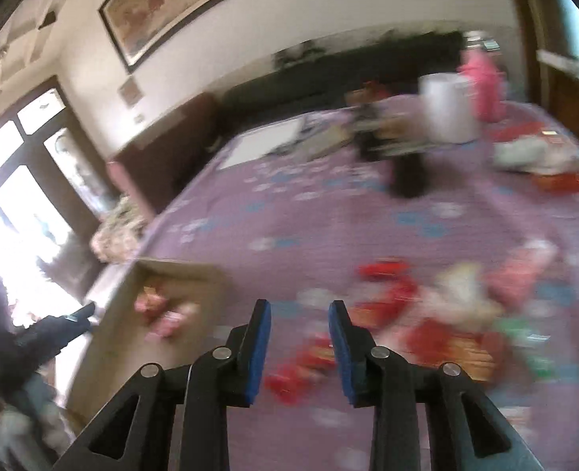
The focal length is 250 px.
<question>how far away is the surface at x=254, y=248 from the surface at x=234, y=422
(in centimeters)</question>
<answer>20.7 cm</answer>
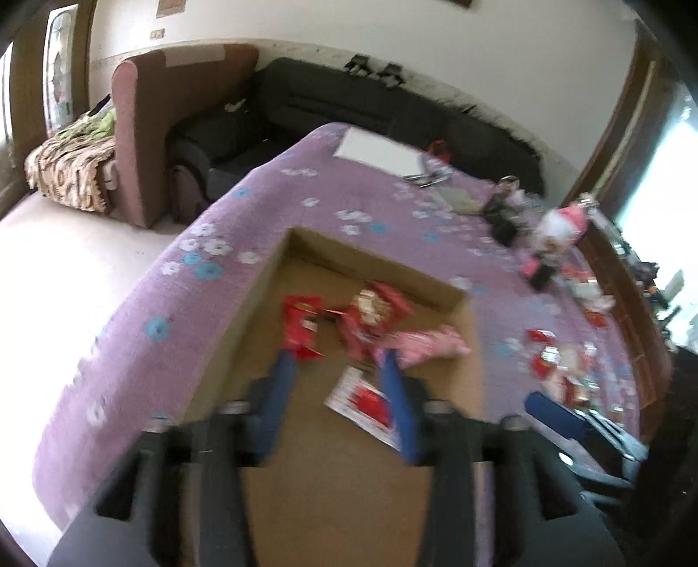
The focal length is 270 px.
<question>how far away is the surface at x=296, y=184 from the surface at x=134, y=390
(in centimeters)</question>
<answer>32.7 cm</answer>
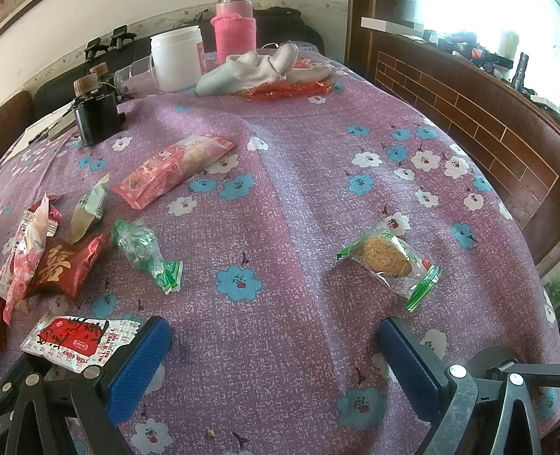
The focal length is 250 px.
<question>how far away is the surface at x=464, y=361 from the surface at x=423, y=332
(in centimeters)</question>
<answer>3.2 cm</answer>
